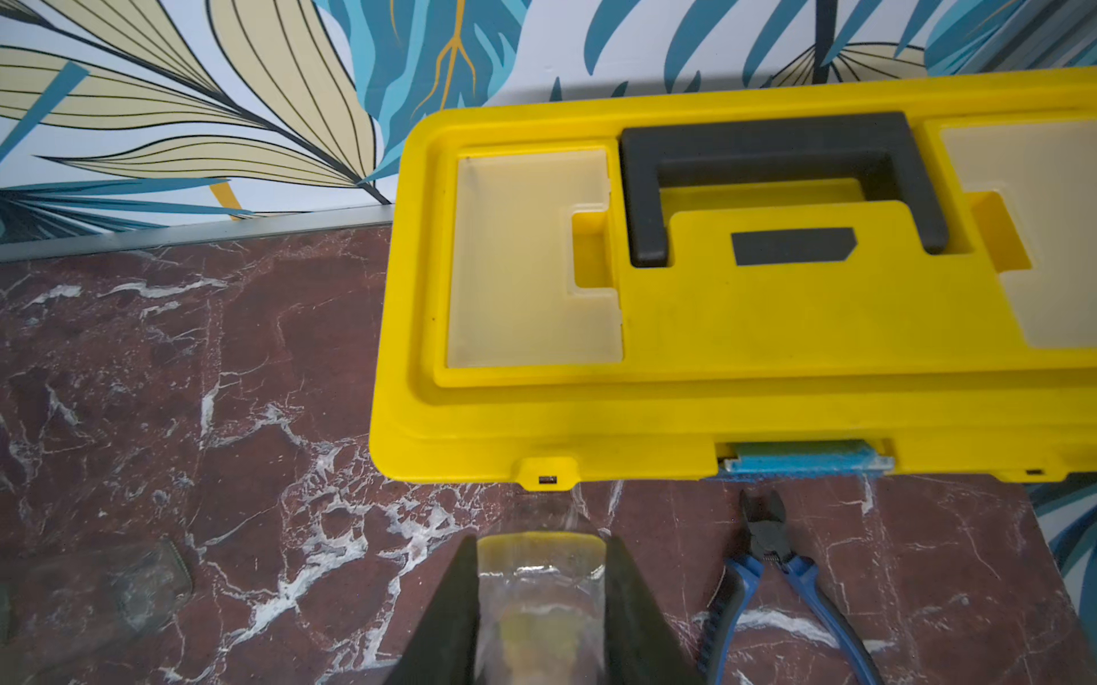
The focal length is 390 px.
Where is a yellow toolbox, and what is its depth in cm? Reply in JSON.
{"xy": [683, 279], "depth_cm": 15.5}
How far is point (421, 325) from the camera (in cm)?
15.5
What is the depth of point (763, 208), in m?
0.162
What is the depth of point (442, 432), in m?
0.141
